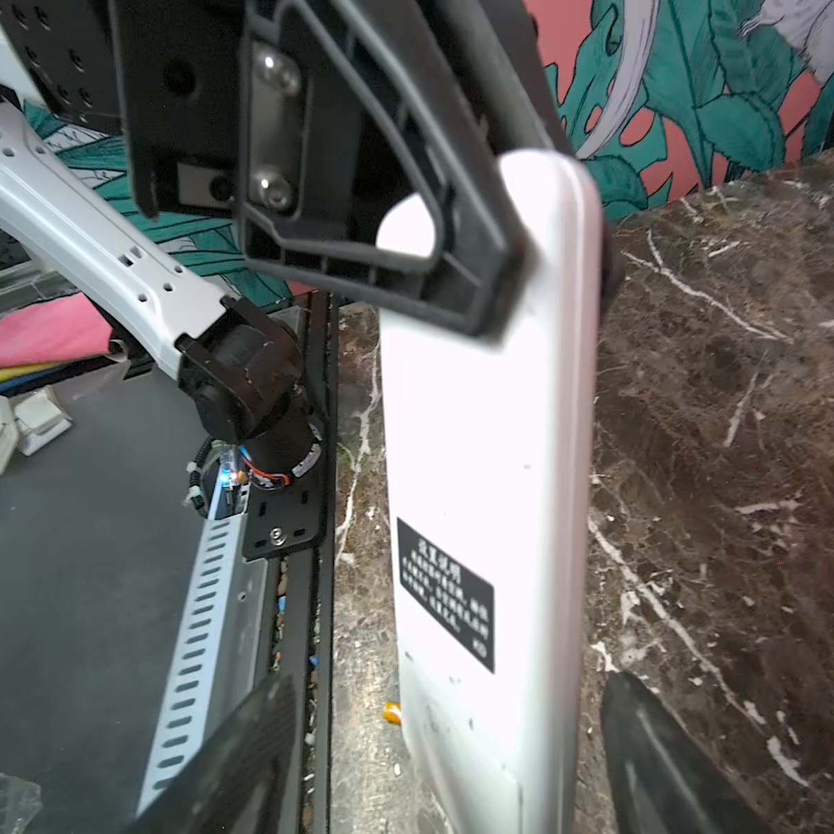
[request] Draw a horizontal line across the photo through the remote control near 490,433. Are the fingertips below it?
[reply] Yes.
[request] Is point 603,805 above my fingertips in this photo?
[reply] No.
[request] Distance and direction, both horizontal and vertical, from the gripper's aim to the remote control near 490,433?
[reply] In the wrist camera view, aligning the jaws with the remote control near 490,433 takes a move of 9 millimeters right and 52 millimeters up.
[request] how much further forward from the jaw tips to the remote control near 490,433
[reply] Along the gripper's pointing direction, the remote control near 490,433 lies ahead of the fingertips by 9 millimeters.
